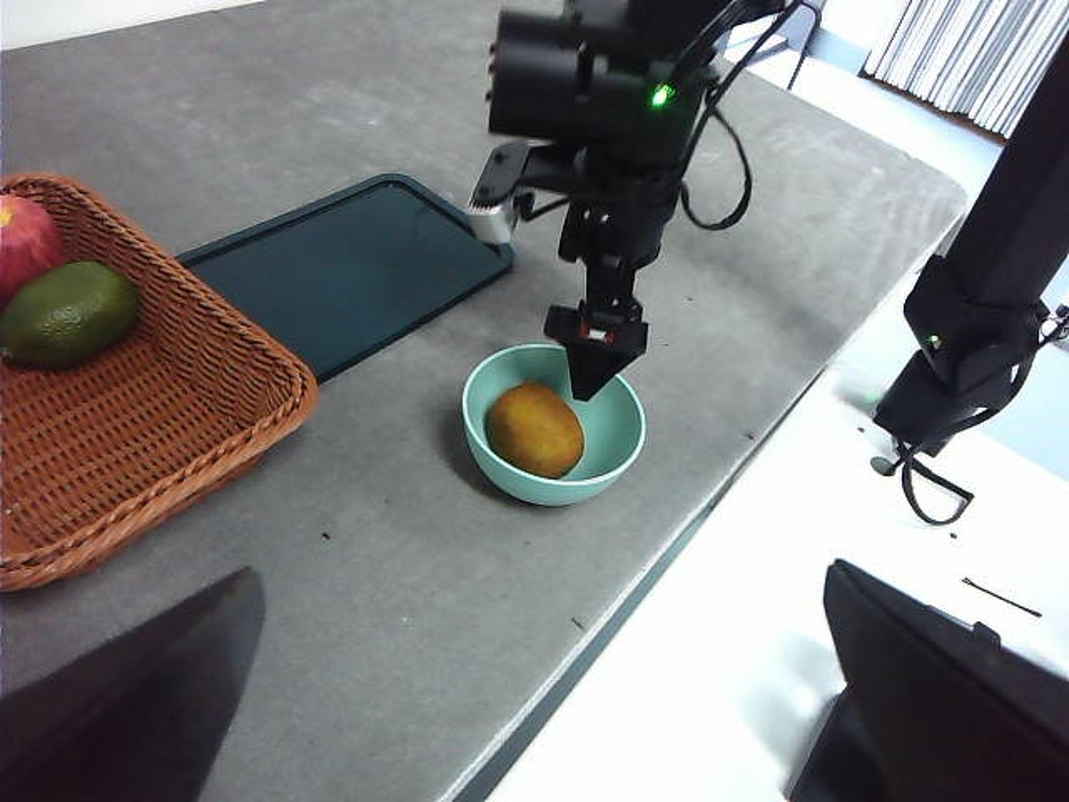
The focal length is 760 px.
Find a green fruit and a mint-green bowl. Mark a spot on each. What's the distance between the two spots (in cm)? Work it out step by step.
Green fruit: at (69, 313), depth ≈ 45.6 cm
Mint-green bowl: at (613, 418), depth ≈ 51.8 cm
Gap in the image plane ≈ 33.8 cm
Depth gap = 51.8 − 45.6 = 6.2 cm
Distance = √(gap in the image plane² + depth gap²) = √(33.8² + 6.2²) = 34.4 cm
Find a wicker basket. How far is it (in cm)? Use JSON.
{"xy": [117, 441], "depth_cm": 45.6}
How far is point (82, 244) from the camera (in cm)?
52.6
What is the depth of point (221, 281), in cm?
57.6
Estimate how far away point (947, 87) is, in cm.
307.0
